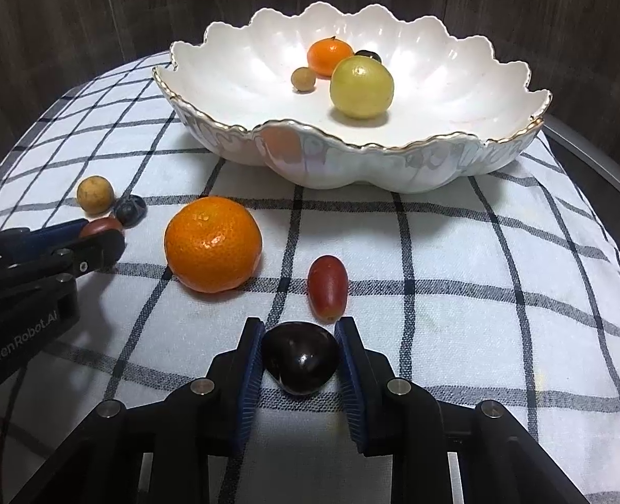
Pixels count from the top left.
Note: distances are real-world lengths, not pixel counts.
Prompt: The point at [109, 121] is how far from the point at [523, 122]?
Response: 34.6 cm

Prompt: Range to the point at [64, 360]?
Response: 11.5 cm

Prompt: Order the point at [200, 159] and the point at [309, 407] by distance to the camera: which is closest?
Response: the point at [309, 407]

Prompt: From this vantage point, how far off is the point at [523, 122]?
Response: 14.9 cm

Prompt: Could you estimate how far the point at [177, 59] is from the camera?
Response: 19.0 cm

